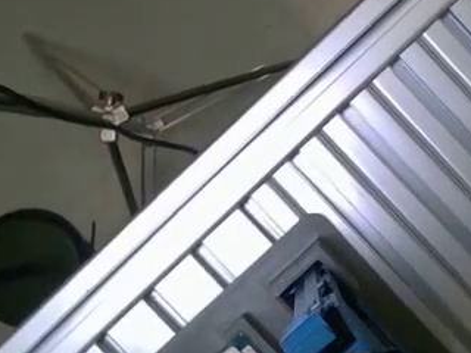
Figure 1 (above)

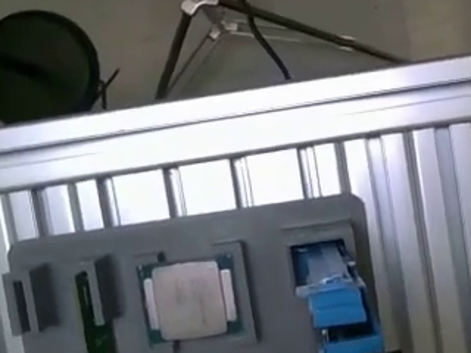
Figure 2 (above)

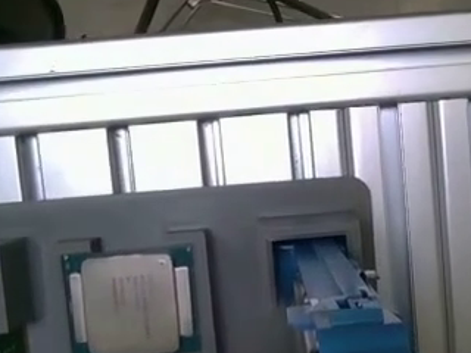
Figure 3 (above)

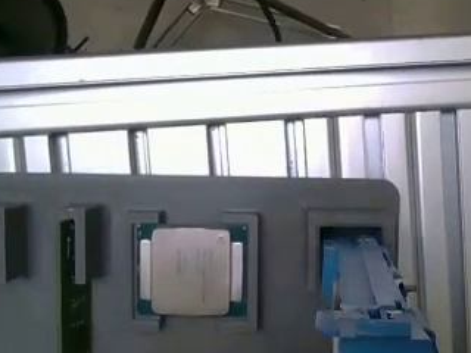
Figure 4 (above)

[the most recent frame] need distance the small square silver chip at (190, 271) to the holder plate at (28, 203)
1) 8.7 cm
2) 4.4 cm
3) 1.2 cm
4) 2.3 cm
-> 1
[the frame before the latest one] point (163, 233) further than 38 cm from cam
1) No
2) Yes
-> 1
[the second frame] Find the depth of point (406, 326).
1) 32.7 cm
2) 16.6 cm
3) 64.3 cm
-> 1
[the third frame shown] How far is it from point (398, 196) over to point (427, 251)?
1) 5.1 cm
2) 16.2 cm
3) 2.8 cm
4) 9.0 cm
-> 3
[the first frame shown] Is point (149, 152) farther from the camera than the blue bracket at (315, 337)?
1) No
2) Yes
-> 2
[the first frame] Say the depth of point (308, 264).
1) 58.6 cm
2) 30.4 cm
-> 2
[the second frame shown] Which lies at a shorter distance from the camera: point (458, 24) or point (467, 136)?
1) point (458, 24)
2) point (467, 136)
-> 2
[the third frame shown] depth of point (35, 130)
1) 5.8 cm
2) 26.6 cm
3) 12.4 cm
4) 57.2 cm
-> 2
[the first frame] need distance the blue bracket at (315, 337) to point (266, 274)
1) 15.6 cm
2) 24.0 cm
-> 1
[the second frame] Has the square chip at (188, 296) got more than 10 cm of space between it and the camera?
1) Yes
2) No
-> 1
